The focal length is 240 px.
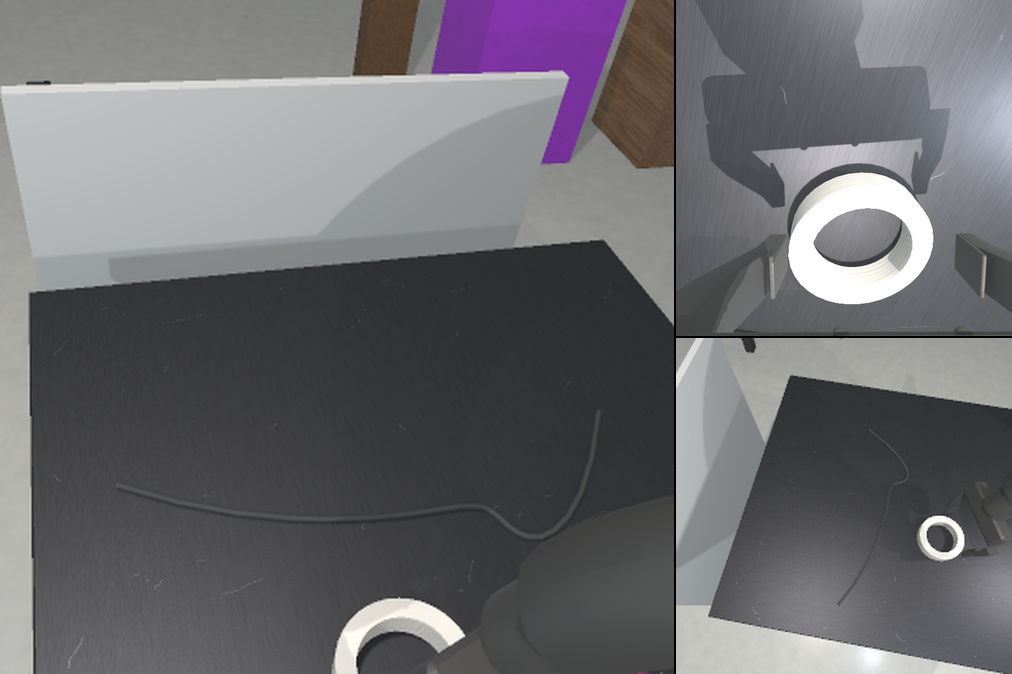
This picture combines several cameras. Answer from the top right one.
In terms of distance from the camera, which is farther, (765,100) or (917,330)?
(917,330)

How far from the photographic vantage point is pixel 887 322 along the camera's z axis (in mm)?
249

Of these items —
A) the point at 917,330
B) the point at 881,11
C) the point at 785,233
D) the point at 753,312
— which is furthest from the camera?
the point at 917,330

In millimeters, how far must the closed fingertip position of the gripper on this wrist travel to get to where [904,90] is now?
105

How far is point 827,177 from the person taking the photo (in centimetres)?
17.8

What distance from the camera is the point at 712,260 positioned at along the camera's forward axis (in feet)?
0.64

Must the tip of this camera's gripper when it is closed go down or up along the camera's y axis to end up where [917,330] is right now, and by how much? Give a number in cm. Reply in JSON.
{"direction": "down", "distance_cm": 12.6}

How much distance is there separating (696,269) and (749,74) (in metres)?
0.16

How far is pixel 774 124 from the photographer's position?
159 millimetres

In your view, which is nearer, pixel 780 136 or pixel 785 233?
pixel 780 136

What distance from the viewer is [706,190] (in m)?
0.17

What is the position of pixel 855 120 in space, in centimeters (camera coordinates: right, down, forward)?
(0.8, -3.2, 16.4)

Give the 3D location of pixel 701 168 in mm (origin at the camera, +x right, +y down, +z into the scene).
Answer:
(-98, 1, 165)

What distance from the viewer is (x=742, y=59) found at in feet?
0.47

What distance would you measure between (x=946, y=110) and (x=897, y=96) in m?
0.04

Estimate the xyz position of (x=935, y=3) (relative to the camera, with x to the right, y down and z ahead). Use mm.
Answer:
(54, -97, 142)

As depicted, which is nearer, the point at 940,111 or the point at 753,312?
the point at 940,111

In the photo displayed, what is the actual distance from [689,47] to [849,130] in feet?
0.35

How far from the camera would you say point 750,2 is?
132 millimetres

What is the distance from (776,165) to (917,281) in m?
0.17

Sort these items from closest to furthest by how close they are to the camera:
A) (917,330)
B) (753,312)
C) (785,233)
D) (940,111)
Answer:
(940,111), (785,233), (753,312), (917,330)

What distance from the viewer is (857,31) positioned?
14.3 centimetres

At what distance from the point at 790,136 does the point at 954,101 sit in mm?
116

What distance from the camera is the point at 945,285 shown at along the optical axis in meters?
0.24

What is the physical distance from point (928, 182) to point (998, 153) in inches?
2.28

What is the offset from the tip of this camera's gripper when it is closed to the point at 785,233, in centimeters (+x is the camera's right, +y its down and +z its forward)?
(-6.3, 0.2, 4.9)

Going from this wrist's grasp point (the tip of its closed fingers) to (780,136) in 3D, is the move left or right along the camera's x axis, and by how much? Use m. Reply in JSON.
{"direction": "left", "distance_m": 0.059}
